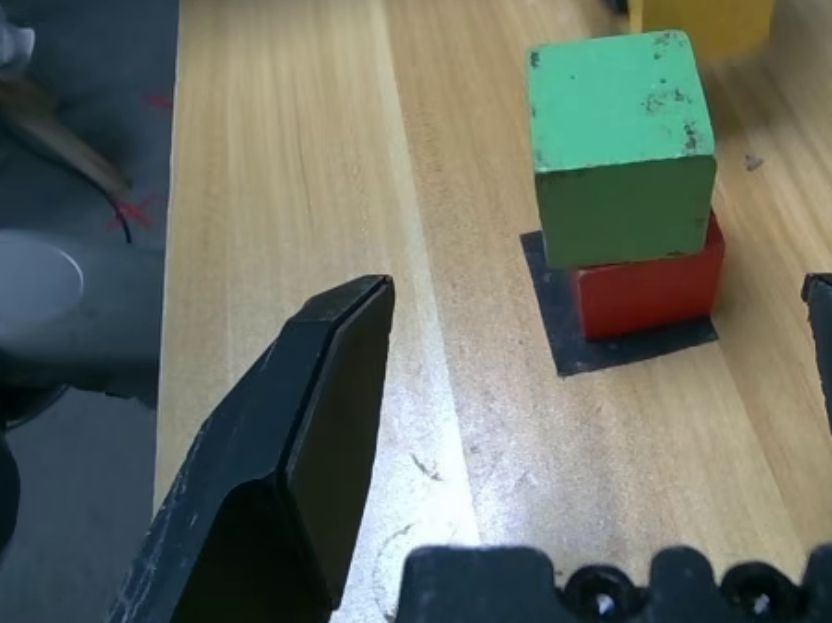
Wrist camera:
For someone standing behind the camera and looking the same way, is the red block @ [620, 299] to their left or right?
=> right
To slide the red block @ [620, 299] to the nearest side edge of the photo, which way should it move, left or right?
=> right
